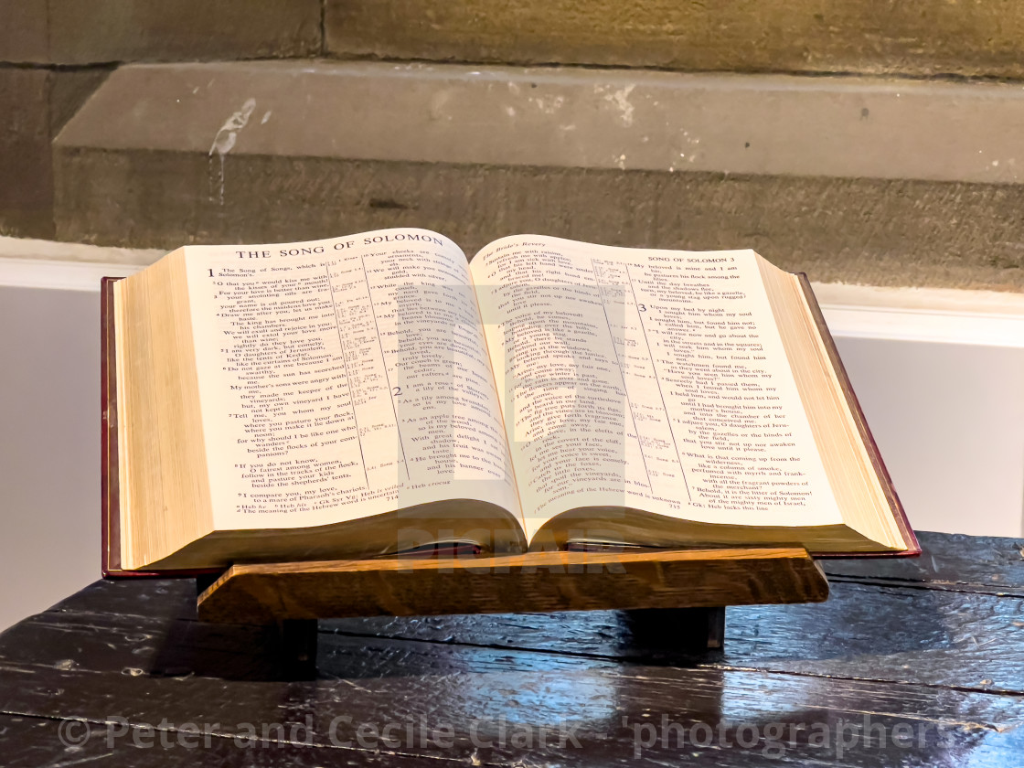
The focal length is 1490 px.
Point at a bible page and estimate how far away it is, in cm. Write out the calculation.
Position in the image: (645, 386)
Opposite edges: (470, 266), (838, 512)
Apparent size = √((838 − 470)² + (512 − 266)²) = 443 px
Real size ≈ 26.3 cm
Depth = focal length × real size / apparent size = 1490 × 26.3 / 443 = 88.5 cm
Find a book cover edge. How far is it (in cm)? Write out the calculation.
Position in the image: (862, 430)
Opposite edges: (803, 272), (903, 555)
Apparent size = √((903 − 803)² + (555 − 272)²) = 300 px
Real size ≈ 18.1 cm
Depth = focal length × real size / apparent size = 1490 × 18.1 / 300 = 89.9 cm
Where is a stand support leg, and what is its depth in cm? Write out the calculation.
Position in the image: (677, 628)
Opposite edges: (625, 625), (724, 630)
Apparent size = √((724 − 625)² + (630 − 625)²) = 99 px
Real size ≈ 5.9 cm
Depth = focal length × real size / apparent size = 1490 × 5.9 / 99 = 88.8 cm
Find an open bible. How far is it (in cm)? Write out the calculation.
Position in the image: (483, 407)
Opposite edges: (113, 389), (858, 412)
Apparent size = √((858 − 113)² + (412 − 389)²) = 745 px
Real size ≈ 42.9 cm
Depth = focal length × real size / apparent size = 1490 × 42.9 / 745 = 85.8 cm
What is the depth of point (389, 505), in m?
0.793
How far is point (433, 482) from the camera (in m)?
0.802
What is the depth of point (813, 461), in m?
0.855
